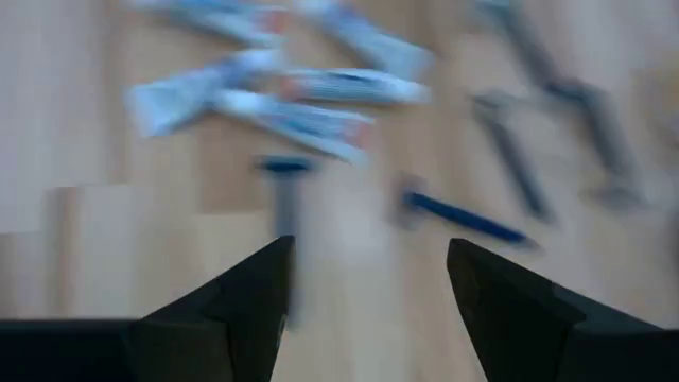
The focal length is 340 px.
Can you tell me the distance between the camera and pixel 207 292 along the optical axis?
6.9cm

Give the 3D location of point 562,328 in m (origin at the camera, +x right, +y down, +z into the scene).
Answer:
(0.038, 0.023, 0.058)

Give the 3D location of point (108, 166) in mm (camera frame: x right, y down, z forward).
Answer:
(-157, -18, 231)

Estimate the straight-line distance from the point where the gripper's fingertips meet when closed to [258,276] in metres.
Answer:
0.043

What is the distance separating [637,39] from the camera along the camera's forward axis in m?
0.368

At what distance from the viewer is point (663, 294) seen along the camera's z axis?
0.302 m

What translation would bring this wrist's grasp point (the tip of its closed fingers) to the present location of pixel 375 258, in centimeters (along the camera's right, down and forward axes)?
(1.5, 3.0, 14.5)

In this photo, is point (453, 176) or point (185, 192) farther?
point (453, 176)

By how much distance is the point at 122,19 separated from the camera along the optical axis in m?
0.255

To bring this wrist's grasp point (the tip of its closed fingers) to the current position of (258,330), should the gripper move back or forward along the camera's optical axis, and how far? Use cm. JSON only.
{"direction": "back", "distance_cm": 3.5}

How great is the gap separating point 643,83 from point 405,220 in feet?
1.021

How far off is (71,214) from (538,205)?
0.352 m

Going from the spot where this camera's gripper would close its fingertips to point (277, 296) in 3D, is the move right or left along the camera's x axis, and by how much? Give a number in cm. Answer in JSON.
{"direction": "left", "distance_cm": 2.6}

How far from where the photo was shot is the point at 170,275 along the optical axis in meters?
0.225

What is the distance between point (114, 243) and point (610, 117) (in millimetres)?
441

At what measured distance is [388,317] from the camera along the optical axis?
0.811ft

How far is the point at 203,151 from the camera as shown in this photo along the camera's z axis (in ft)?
0.809

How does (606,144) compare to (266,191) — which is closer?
(266,191)

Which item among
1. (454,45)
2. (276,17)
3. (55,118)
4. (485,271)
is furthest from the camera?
(454,45)

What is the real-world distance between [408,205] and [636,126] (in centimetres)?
26.3

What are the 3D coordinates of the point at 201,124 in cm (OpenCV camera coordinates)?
(-10.1, -4.9, 25.0)

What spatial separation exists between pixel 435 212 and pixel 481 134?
8.6cm

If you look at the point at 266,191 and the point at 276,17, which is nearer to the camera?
the point at 266,191

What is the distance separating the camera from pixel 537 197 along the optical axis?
0.296 metres

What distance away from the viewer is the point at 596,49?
1.153 feet

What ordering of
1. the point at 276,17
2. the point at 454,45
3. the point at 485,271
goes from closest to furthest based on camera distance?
the point at 485,271, the point at 276,17, the point at 454,45

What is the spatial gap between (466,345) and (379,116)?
0.617 ft
